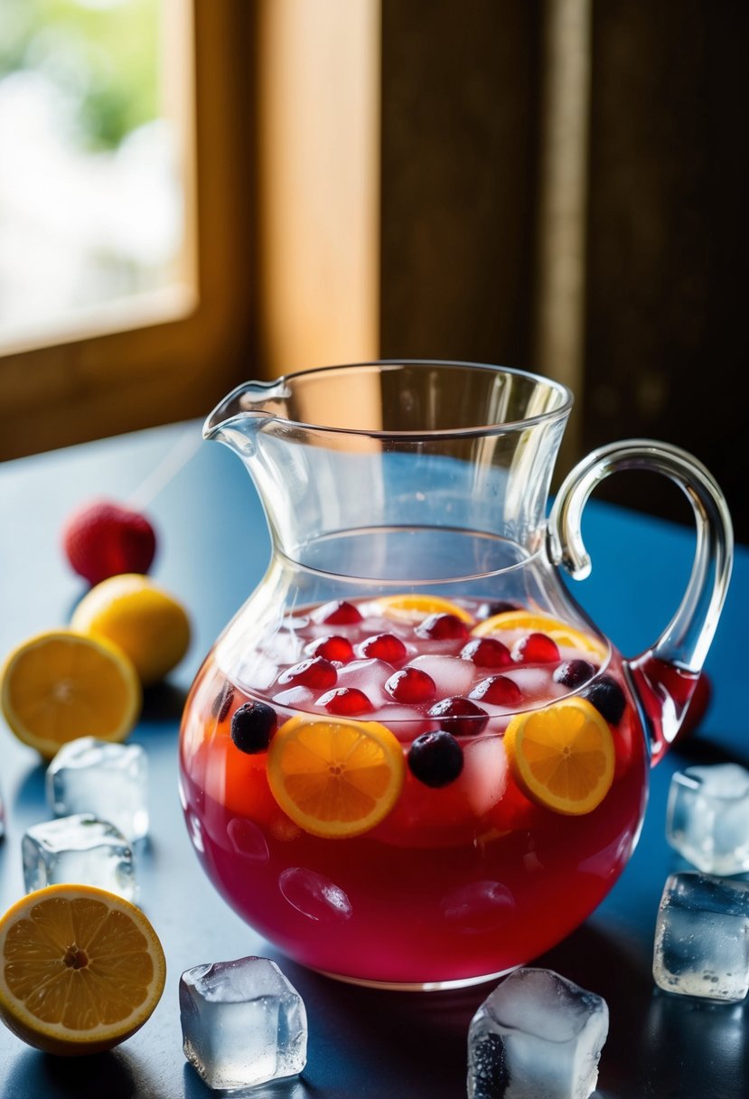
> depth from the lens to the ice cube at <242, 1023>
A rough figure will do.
About 75 centimeters from the camera.
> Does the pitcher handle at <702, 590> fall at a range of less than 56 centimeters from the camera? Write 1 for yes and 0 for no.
0
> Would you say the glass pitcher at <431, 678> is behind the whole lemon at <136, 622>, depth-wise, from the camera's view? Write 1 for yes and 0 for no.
0
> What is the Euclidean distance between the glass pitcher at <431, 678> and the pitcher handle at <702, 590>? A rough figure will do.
approx 12 centimeters
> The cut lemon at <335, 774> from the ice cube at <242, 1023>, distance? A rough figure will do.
Looks like 9 centimeters.
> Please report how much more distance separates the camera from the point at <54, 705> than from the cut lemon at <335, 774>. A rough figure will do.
My estimate is 23 centimeters.
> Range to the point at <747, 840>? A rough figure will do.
Approximately 89 centimeters.
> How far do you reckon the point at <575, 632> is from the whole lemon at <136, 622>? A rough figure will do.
It comes to 30 centimeters.
